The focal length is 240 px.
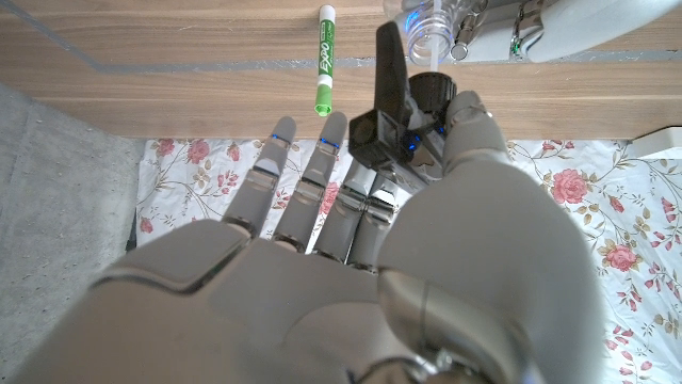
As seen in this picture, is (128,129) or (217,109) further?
(128,129)

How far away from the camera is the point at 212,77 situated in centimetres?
39.1

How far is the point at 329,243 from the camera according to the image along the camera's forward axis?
11.9 centimetres

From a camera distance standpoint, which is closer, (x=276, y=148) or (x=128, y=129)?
(x=276, y=148)

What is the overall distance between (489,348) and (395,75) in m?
0.090

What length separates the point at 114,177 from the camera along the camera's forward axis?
0.624 m

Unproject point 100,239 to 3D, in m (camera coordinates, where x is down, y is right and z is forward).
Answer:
(0.090, -0.612, 0.592)

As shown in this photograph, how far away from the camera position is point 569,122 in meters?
0.507

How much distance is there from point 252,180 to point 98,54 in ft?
1.428

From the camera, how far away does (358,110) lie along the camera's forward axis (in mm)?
477

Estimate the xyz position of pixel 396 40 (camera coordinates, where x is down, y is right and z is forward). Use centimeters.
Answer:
(-6.2, 2.2, 9.9)

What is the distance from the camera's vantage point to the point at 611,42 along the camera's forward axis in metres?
0.313

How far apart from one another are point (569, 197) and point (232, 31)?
2.502ft

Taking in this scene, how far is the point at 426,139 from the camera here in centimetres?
10.5

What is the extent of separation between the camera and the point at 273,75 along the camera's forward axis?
1.258 feet

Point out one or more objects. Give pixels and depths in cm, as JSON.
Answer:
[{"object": "marker", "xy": [325, 59], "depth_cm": 25.9}]

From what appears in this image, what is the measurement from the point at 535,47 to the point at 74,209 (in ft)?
2.760
